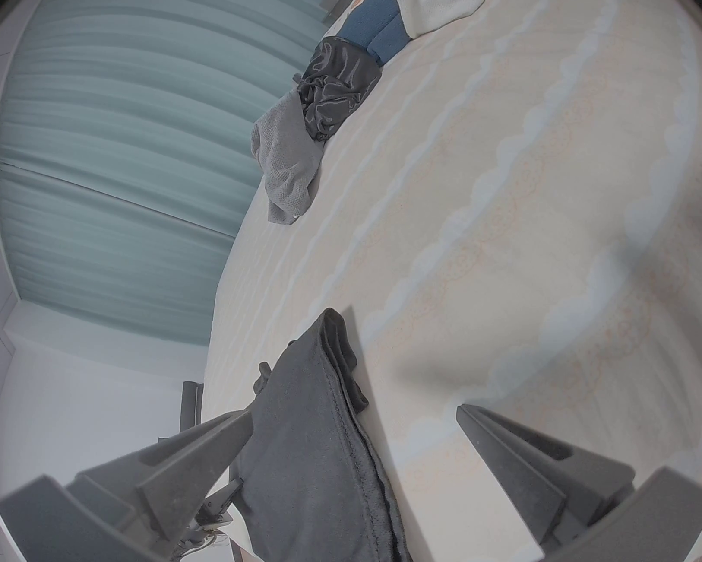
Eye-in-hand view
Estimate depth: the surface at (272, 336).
~30.2cm.
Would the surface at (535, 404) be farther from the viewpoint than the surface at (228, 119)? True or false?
False.
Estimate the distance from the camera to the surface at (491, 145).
~11.3cm.
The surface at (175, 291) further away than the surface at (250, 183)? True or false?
True.
